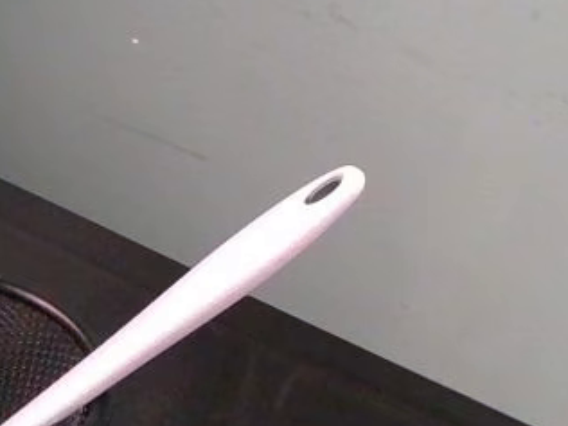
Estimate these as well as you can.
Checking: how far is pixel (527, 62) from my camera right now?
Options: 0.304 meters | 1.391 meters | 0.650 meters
0.650 meters
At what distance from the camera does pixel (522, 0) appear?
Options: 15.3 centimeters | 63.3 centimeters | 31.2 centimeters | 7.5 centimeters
63.3 centimeters
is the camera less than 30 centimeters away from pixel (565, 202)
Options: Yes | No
No
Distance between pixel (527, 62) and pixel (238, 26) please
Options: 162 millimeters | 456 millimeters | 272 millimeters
272 millimeters
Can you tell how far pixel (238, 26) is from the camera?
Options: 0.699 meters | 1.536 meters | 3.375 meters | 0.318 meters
0.699 meters
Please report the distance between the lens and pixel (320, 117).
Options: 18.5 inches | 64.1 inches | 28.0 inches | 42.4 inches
28.0 inches
